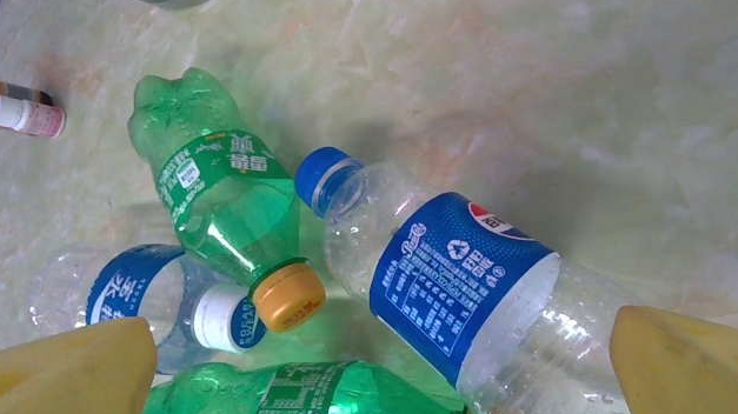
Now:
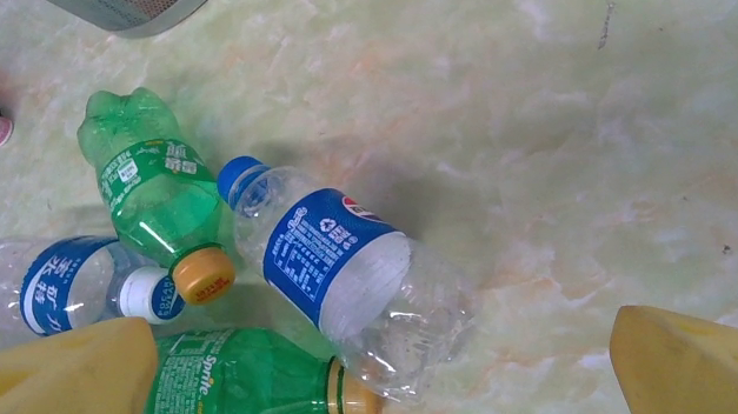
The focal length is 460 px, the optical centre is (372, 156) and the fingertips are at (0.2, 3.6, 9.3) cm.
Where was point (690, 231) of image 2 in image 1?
out of view
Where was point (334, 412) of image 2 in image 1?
out of view
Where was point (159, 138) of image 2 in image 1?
[220, 129]
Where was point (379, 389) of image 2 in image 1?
out of view
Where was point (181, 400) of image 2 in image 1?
out of view
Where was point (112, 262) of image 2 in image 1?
[181, 280]
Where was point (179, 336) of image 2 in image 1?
[268, 378]
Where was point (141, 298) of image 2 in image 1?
[219, 325]
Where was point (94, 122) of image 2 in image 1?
[145, 113]
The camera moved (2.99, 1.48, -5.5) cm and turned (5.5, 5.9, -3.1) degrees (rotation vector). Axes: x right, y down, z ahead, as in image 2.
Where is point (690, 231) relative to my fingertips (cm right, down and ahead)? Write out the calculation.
Same point in image 1: out of view, so can't triangulate
Estimated depth ≈ 18.7 cm
Right of the camera ≈ 13.1 cm
Down from the camera ≈ 3.1 cm
Offset = (right, down, depth) - fingertips = (13.1, 3.1, 18.7) - (0.2, 3.6, 9.3) = (12.9, -0.5, 9.4) cm
Between the fingers? no
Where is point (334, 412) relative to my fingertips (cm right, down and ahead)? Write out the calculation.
Same point in image 1: out of view, so can't triangulate
Estimated depth ≈ 19.9 cm
Right of the camera = (x - centre x) · depth / focal length = (334 - 372) · 19.9 / 460 = -1.6 cm
Down from the camera = (y - centre y) · depth / focal length = (412 - 156) · 19.9 / 460 = 11.1 cm
Offset = (right, down, depth) - fingertips = (-1.6, 11.1, 19.9) - (0.2, 3.6, 9.3) = (-1.8, 7.5, 10.6) cm
Between the fingers? no
